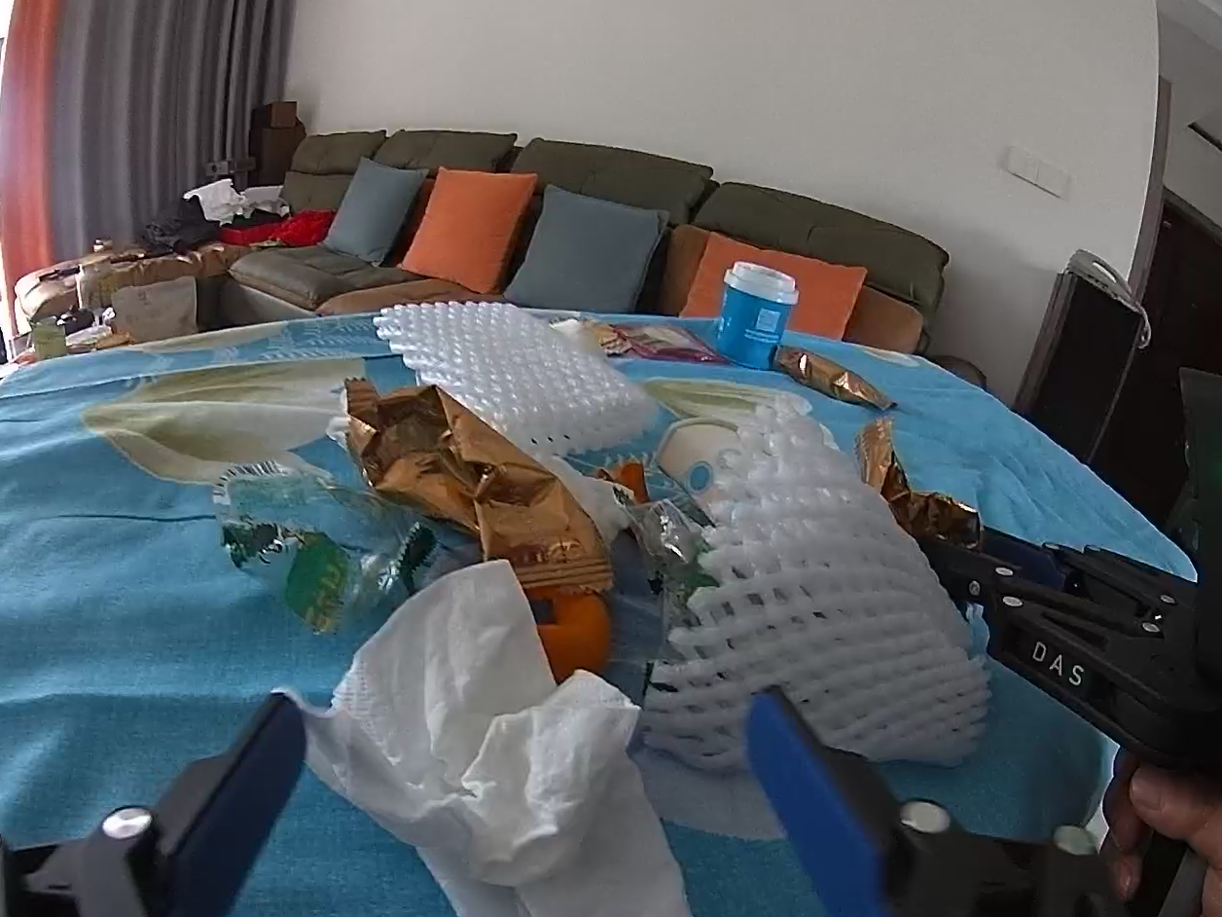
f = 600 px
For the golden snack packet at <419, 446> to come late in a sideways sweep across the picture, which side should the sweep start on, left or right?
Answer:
Right
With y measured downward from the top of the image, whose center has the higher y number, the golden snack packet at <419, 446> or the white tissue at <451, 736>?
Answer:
The white tissue
